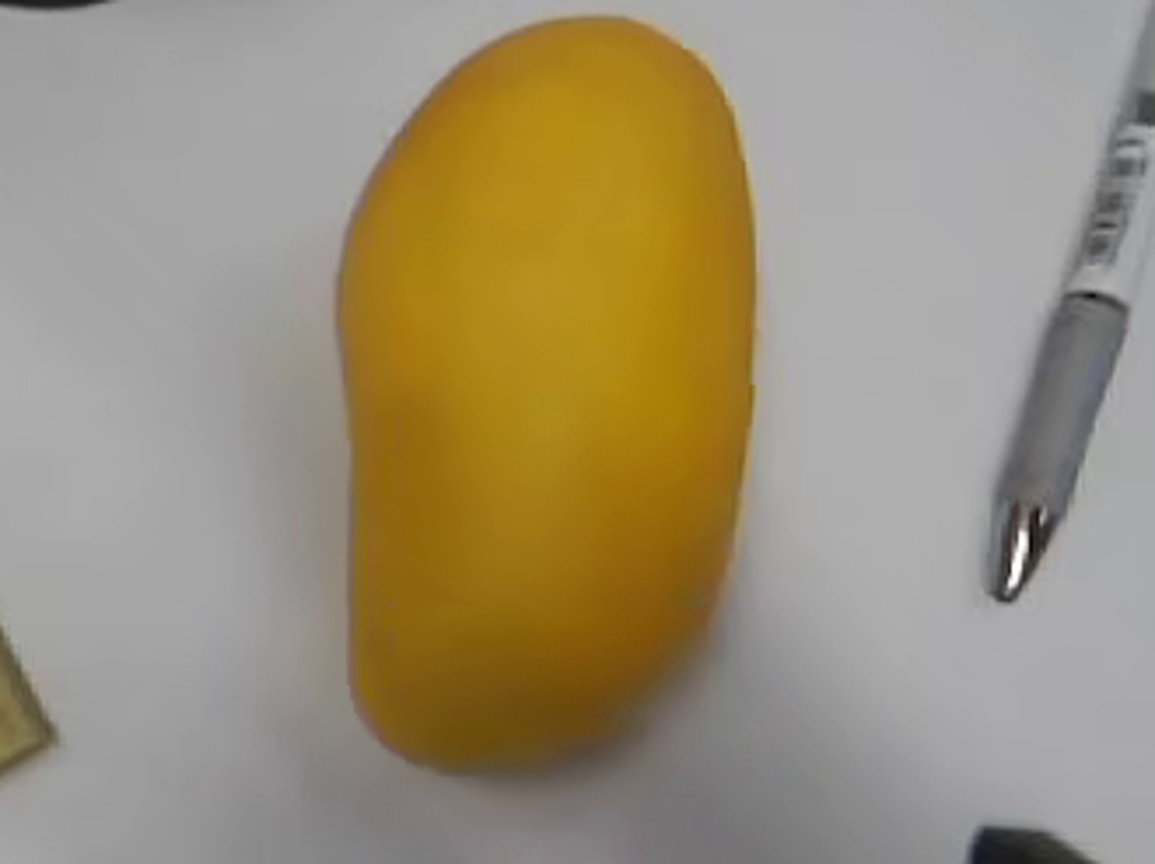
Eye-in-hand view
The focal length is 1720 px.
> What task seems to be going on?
Possibly picking up the yellow object
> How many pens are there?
There is one pen.
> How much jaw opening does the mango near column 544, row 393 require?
about 6.0 cm
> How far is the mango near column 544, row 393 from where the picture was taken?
about 23.6 cm
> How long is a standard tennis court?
About 23.8 metres
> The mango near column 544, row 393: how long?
about 11.2 cm
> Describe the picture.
A large, smooth yellow mango-like object lies on a pale surface, with a grey and white pen to its right and parts of other objects at the edges.
